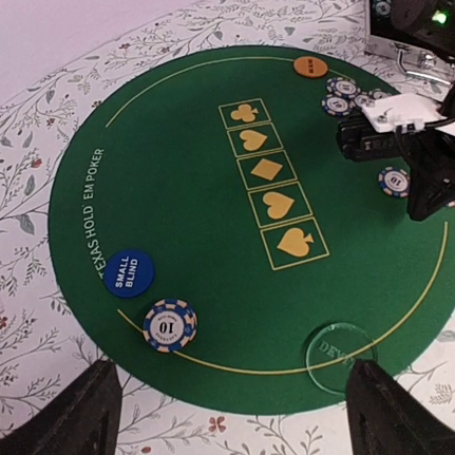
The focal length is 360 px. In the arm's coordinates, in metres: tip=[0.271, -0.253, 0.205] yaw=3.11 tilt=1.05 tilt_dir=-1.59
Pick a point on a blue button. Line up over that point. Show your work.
Blue button: at (128, 271)
Spot straight below the gripper: (236, 402)
Offset right in the picture: about -0.100 m
Offset up in the picture: about 0.114 m
Picture right, in the arm's axes = (cos(yaw), sin(yaw)) = (cos(3.11), sin(3.11)) = (-1.000, 0.032)
Picture up, in the arm's axes = (-sin(yaw), cos(yaw)) = (-0.032, -1.000)
Move = offset right * picture right + offset up * picture up = -0.100 * (-1.000, 0.032) + 0.114 * (-0.032, -1.000) = (0.096, -0.117) m
Target = tip + move = (0.271, -0.253) + (0.096, -0.117) = (0.367, -0.370) m
Distance to move = sqrt(0.096^2 + (-0.117)^2) = 0.151 m
Lined up before moving (within 0.02 m)? 0.151 >= 0.02, so no
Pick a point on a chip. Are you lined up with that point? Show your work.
Chip: at (394, 178)
Spot straight below the gripper: (236, 402)
Offset right in the picture: about 0.173 m
Offset up in the picture: about 0.216 m
Picture right, in the arm's axes = (cos(yaw), sin(yaw)) = (cos(3.11), sin(3.11)) = (-1.000, 0.032)
Picture up, in the arm's axes = (-sin(yaw), cos(yaw)) = (-0.032, -1.000)
Move = offset right * picture right + offset up * picture up = 0.173 * (-1.000, 0.032) + 0.216 * (-0.032, -1.000) = (-0.180, -0.210) m
Target = tip + move = (0.271, -0.253) + (-0.180, -0.210) = (0.091, -0.463) m
Distance to move = sqrt((-0.180)^2 + (-0.210)^2) = 0.277 m
Lined up (within 0.02 m)? 0.277 >= 0.02, so no
